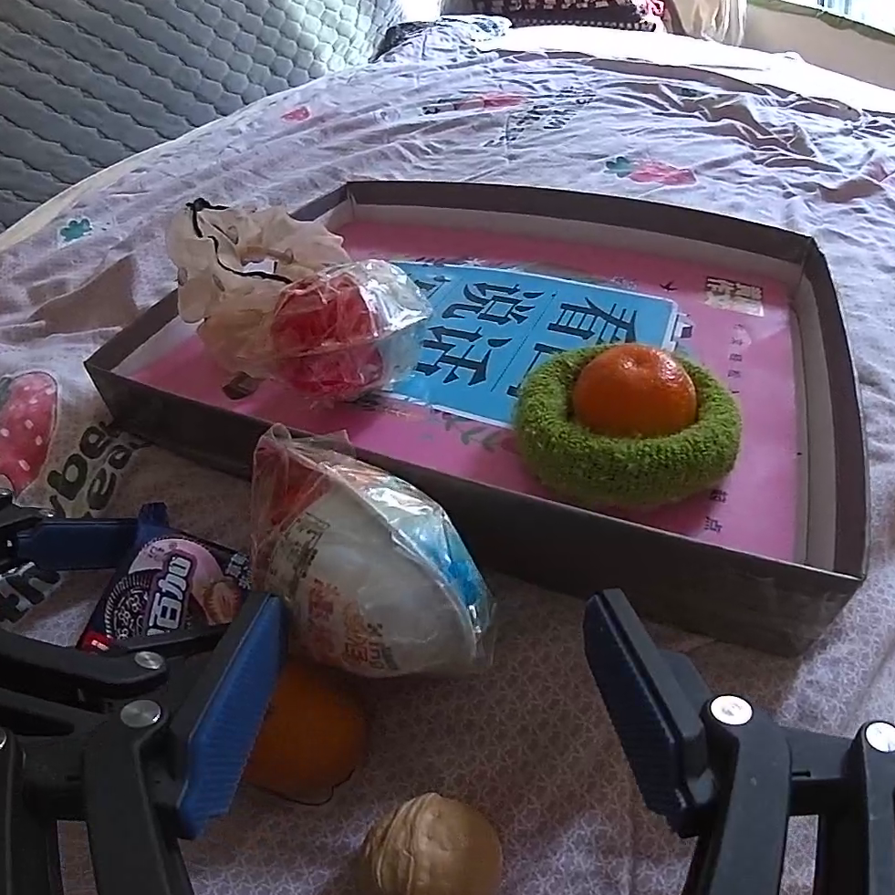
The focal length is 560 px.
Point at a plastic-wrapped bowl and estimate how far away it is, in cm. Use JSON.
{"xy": [373, 592], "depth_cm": 11.1}
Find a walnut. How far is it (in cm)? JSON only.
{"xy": [432, 875], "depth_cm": 9.2}
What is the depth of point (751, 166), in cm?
40.0
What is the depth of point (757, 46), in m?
1.690
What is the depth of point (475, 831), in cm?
10.2
